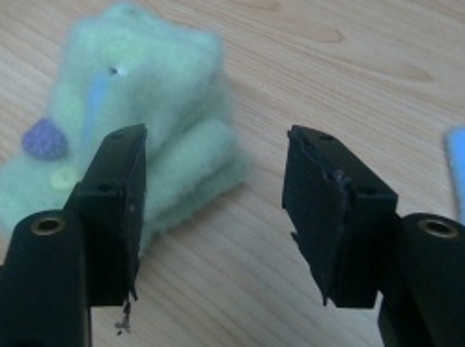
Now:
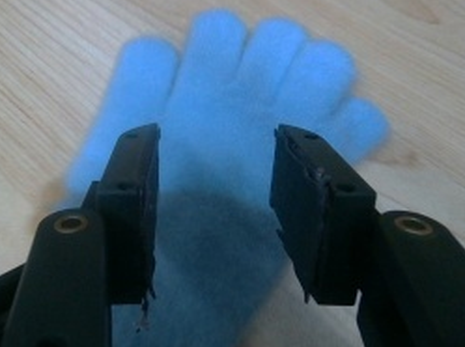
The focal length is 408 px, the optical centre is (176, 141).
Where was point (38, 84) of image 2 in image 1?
[395, 172]
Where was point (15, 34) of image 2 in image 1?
[358, 135]
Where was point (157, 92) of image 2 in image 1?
out of view
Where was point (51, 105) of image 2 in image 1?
[413, 186]
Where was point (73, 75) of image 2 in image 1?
[416, 161]
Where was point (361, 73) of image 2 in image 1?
out of view
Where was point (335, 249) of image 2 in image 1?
on the gripper
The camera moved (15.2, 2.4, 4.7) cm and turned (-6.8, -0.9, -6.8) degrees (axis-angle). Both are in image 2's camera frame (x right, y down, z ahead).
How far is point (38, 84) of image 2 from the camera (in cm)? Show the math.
Match in image 1: (395, 172)
Lens distortion: small
With the camera's turn undone = (395, 172) rotated by (6.8, 0.9, 6.8) degrees = (400, 150)
Parallax in x = 400 - 38 = 362 px
Pixels from centre = 400 - 176 = 224 px
Depth = (focal length * move right - pixels from centre * move ahead) / parallax = (408 * 15.2 - 224 * 4.7) / 362 = (6201.6 - 1052.8) / 362 = 5148.8 / 362 = 14.2 cm
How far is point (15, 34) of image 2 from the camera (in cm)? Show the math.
Match in image 1: (358, 135)
Lens distortion: small
With the camera's turn undone = (358, 135) rotated by (6.8, 0.9, 6.8) degrees = (369, 109)
Parallax in x = 369 - 15 = 354 px
Pixels from centre = 369 - 176 = 193 px
Depth = (focal length * move right - pixels from centre * move ahead) / parallax = (408 * 15.2 - 193 * 4.7) / 354 = (6201.6 - 907.1) / 354 = 5294.5 / 354 = 15.0 cm
